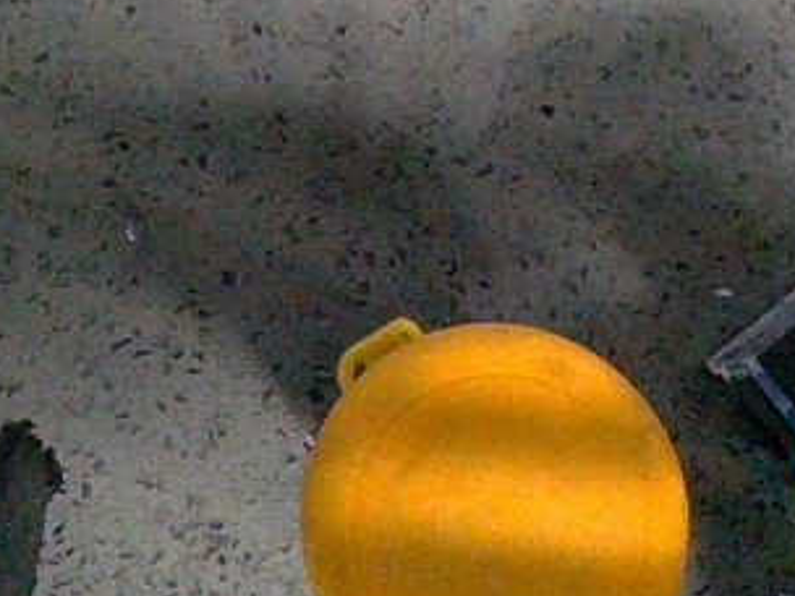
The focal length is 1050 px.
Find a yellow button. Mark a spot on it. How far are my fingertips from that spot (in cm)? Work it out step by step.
Where the fingertips would meet: at (456, 465), depth ≈ 10.2 cm
Yellow button: at (498, 518), depth ≈ 10.0 cm
Ahead = object depth - fingertip depth = 10.0 - 10.2 = -0.2 cm
Right of the fingertips ≈ 0.4 cm
Down from the fingertips ≈ 0.5 cm
Distance = sqrt(ahead^2 + right^2 + down^2) = sqrt((-0.2)^2 + 0.4^2 + 0.5^2) = 0.7 cm
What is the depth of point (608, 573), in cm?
10.0
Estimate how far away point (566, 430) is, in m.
0.102
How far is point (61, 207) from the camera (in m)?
0.183
